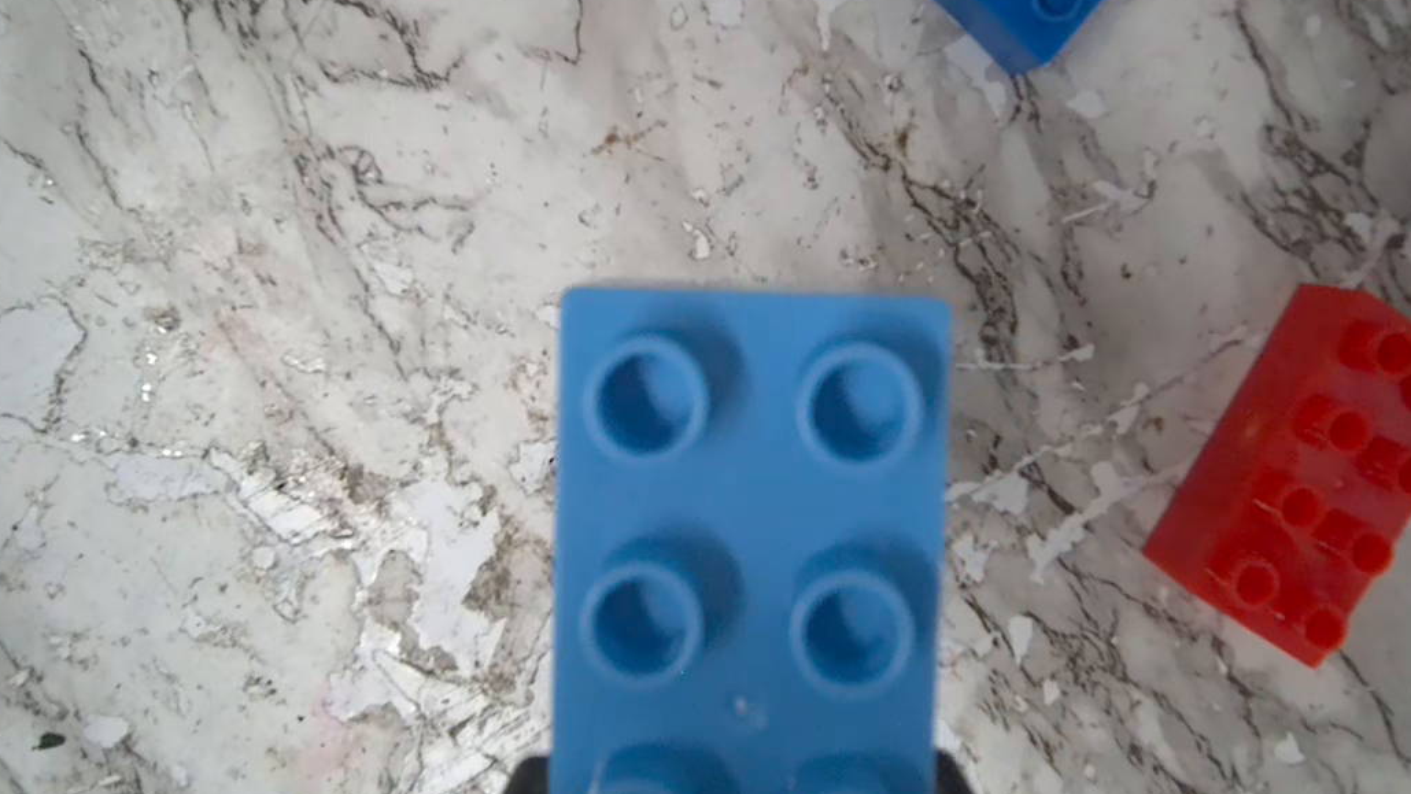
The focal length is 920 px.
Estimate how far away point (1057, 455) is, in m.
0.196
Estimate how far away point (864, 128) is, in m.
0.188
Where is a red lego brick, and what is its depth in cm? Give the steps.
Location: (1356, 403)
Endpoints: (1232, 615), (1408, 320)
Size in pixels = sqrt((1408 - 1232)^2 + (615 - 320)^2) = 344 px
Real size: about 6.1 cm
Distance from the camera = focal length * real size / size in pixels = 920 * 6.1 / 344 = 16.3 cm
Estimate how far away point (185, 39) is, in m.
0.183
